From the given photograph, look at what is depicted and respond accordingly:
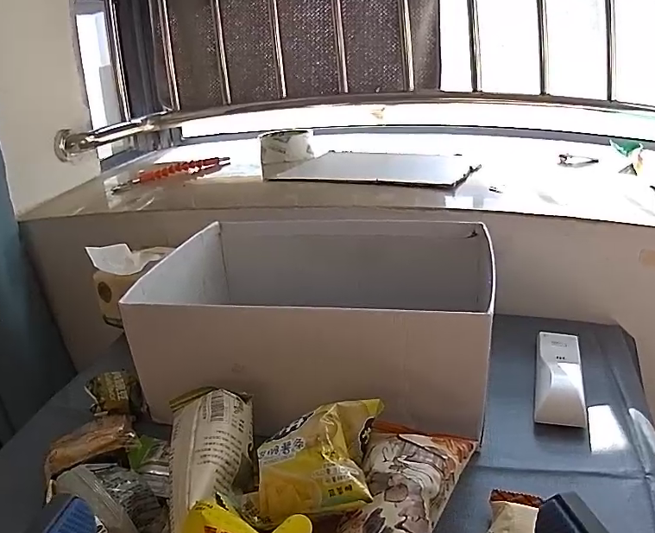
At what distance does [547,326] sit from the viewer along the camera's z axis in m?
0.560

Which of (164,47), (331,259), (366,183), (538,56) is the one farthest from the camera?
(164,47)

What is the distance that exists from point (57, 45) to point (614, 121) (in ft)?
3.655

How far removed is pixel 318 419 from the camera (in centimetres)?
30.8

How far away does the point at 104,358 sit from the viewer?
563mm

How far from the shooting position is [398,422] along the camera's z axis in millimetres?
381

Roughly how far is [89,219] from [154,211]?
0.393ft

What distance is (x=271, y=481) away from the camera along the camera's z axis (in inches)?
11.16

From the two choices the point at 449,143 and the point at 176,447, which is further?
the point at 449,143

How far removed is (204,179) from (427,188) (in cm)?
37.4

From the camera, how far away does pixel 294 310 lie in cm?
36.4

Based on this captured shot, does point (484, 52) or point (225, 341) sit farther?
point (484, 52)

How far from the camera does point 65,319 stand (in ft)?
2.684

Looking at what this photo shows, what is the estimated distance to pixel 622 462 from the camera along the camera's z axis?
0.347 meters

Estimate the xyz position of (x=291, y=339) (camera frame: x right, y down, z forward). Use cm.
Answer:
(-2.6, 5.2, 37.3)

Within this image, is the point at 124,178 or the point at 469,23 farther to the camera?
the point at 124,178

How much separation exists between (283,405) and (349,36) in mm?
797

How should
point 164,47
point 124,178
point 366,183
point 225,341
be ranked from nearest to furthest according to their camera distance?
point 225,341 → point 366,183 → point 124,178 → point 164,47

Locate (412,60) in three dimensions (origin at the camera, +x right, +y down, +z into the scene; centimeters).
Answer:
(16.2, -39.4, 95.1)

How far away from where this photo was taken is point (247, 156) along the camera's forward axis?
99.1 centimetres

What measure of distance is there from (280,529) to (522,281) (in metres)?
0.441

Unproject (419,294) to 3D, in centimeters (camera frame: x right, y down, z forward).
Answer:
(9.7, 2.8, 55.4)

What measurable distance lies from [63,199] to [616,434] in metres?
0.910
